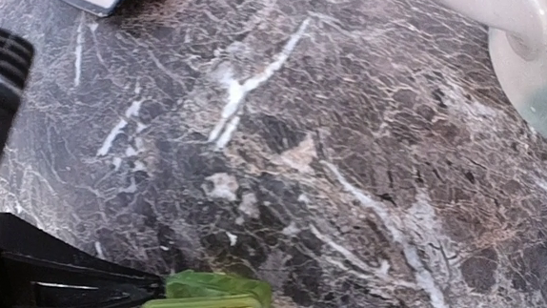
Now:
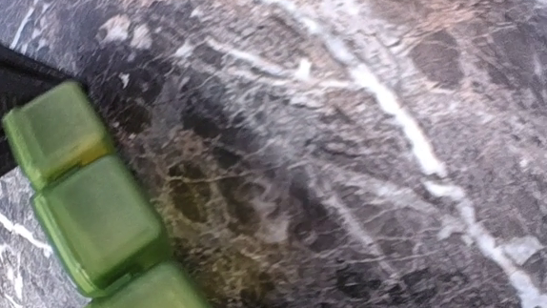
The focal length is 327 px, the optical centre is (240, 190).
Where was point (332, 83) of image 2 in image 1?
[401, 283]
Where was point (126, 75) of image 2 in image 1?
[233, 236]
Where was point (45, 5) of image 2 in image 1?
[140, 124]
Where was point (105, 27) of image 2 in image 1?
[212, 179]
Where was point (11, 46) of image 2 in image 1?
[100, 151]
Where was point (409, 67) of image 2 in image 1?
[458, 275]
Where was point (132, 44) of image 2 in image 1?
[241, 208]
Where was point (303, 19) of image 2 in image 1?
[390, 227]
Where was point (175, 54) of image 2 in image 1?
[282, 232]
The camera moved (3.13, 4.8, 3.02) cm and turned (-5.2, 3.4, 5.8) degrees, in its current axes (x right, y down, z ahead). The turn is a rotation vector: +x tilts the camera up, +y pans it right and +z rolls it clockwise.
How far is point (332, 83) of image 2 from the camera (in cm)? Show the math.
Match in image 1: (401, 283)
Lens distortion: too large to triangulate
Depth by eye ~ 8.5 cm
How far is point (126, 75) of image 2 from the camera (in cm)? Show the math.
Match in image 1: (233, 236)
Lens distortion: too large to triangulate
Depth by eye ~ 10.7 cm
